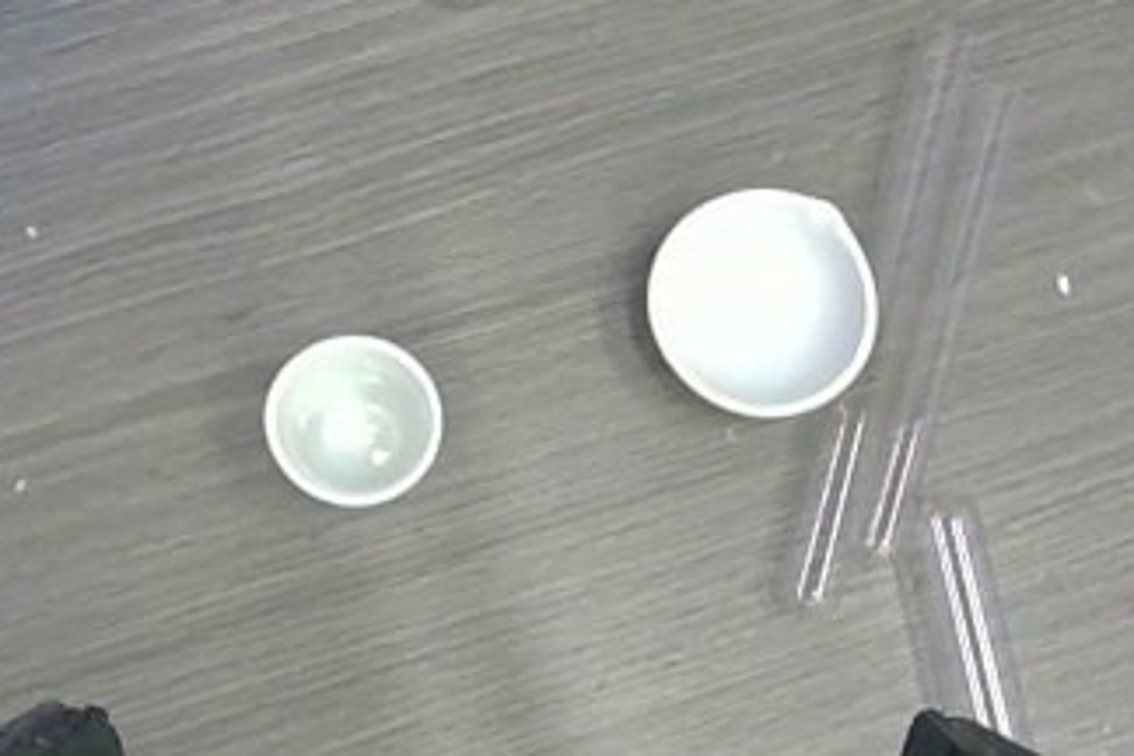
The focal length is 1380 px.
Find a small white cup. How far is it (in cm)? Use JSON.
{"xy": [351, 407], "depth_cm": 37.6}
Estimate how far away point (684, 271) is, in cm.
38.8
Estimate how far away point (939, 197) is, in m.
0.415
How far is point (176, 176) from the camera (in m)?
0.396
